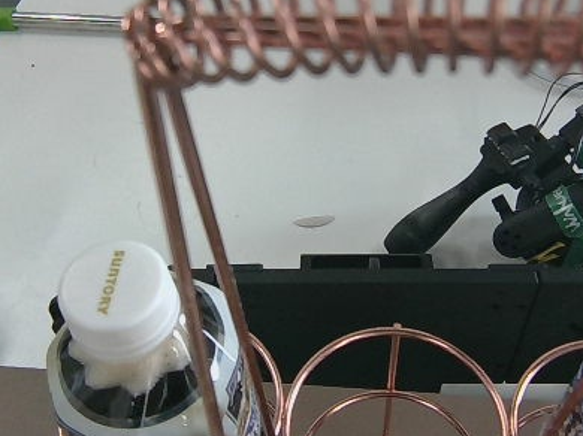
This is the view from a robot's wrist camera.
distance from the tea bottles at (x=144, y=374) to the spot at (x=151, y=351) (inches)?
0.5 inches.
distance camera the tea bottles at (x=144, y=374)
Answer in inches.
8.0 inches.
How far from the camera would you say the spot at (x=69, y=147) is (inches)?
27.8 inches.
Roughly how far is the spot at (x=84, y=256) from the spot at (x=69, y=147) in the actual scene (inches)?
21.4 inches.
